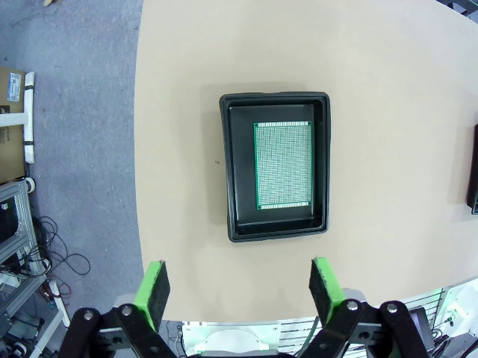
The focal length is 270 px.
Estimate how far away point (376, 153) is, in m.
0.370
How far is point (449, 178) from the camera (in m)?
0.394
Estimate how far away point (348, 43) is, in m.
0.328
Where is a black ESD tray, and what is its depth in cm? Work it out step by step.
Position in the image: (243, 110)
Edge pixels: (226, 168), (329, 161)
Size in pixels = √((329 − 226)² + (168 − 161)²) = 103 px
Actual size ≈ 13.1 cm
Depth = focal length × actual size ÷ size in pixels = 270 × 13.1 ÷ 103 = 34.3 cm
